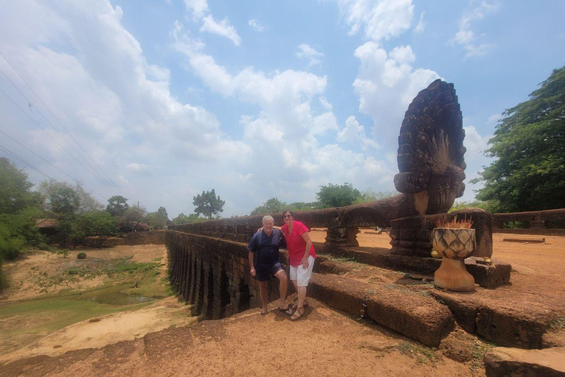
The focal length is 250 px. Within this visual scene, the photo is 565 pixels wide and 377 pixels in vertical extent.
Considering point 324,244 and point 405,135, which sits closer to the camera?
point 405,135

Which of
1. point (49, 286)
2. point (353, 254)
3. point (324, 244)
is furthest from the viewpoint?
point (49, 286)

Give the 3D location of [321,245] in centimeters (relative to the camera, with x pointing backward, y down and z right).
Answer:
(-537, 124, 84)

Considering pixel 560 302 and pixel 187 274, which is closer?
pixel 560 302

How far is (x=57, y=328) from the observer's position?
10.9m

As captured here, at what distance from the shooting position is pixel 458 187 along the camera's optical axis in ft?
11.8

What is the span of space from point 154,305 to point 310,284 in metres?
13.1

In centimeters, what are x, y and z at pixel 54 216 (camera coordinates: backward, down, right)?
(-3284, 366, -3021)

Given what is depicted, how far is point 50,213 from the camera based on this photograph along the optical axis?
110ft

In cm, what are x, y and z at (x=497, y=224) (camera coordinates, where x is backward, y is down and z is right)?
(-1100, 159, 956)

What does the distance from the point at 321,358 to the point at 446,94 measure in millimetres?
3975

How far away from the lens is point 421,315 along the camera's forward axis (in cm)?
207

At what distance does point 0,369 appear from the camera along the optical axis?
2.51 metres

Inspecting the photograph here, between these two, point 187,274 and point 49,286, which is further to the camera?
point 49,286

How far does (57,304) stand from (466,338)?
20129 mm

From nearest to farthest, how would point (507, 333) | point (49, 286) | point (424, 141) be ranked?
point (507, 333) < point (424, 141) < point (49, 286)

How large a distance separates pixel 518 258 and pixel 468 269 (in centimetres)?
356

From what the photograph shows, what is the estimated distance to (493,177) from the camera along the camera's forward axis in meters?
17.5

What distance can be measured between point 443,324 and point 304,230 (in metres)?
1.66

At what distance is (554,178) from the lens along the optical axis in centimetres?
1363

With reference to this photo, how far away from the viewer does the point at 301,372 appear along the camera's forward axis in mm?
1903

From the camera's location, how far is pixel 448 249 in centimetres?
243

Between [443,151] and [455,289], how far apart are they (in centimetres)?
212
